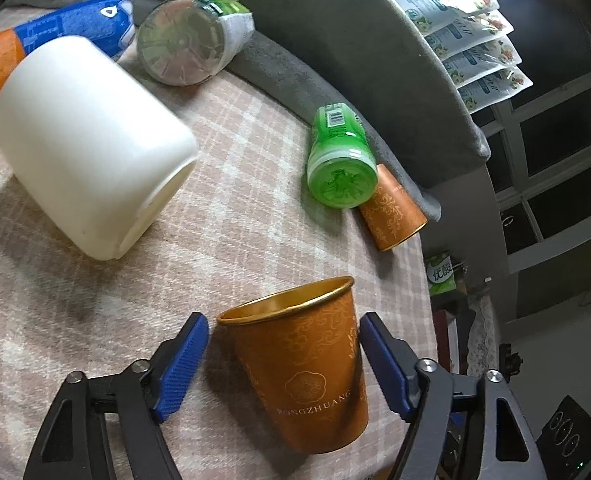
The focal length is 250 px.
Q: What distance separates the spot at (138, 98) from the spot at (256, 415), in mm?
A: Roughly 169 mm.
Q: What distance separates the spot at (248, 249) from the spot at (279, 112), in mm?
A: Roughly 177 mm.
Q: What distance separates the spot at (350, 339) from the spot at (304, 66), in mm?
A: Roughly 280 mm.
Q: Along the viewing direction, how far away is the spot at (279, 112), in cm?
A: Somewhere near 25.6 cm.
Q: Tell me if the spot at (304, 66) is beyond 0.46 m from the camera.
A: nope
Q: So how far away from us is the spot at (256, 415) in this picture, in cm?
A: About 11.9 cm from the camera.
